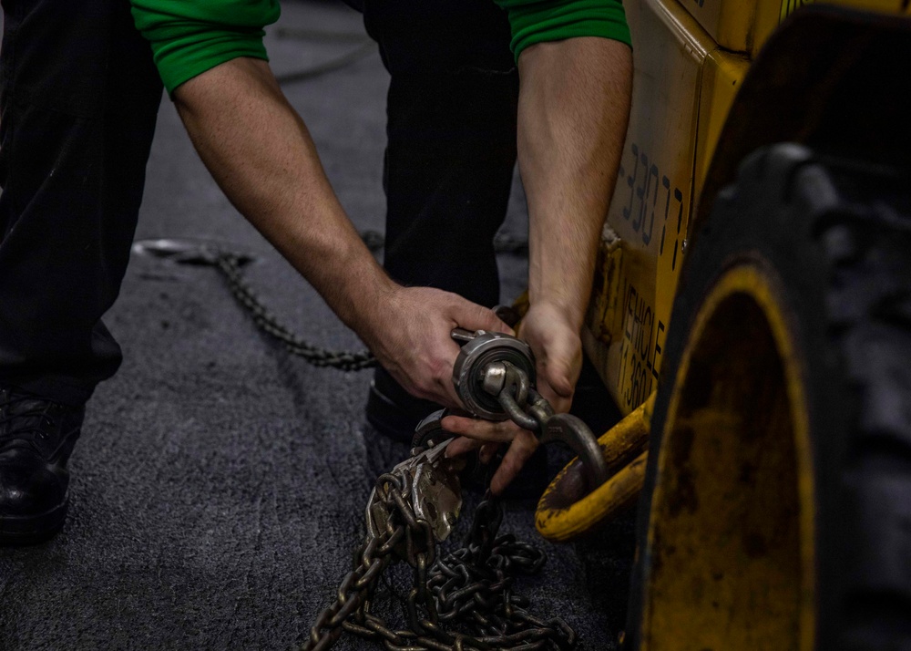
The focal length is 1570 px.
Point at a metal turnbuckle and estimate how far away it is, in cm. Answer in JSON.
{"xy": [517, 396], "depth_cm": 142.1}
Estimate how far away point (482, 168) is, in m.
1.871
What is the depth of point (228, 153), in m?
1.609
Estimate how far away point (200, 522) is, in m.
1.810
